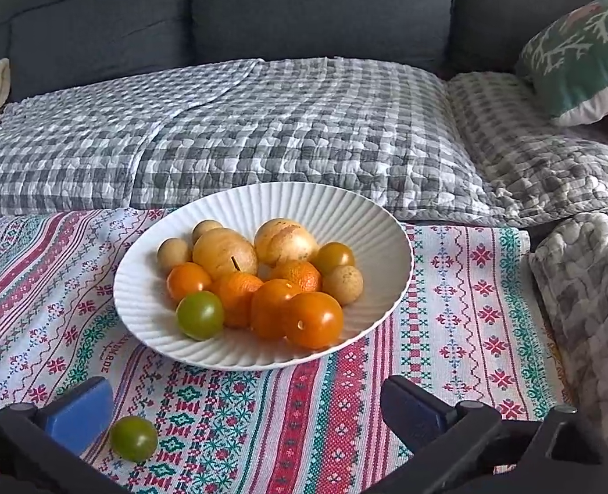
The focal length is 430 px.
Along the camera's viewing axis, the spot at x=239, y=0 is 79.1 centimetres out.
The spot at x=593, y=329 lies at roughly 24.0 centimetres from the camera.
Measured in 3D, the distance from the spot at x=593, y=329 to the spot at x=501, y=201 is 14.9 centimetres.
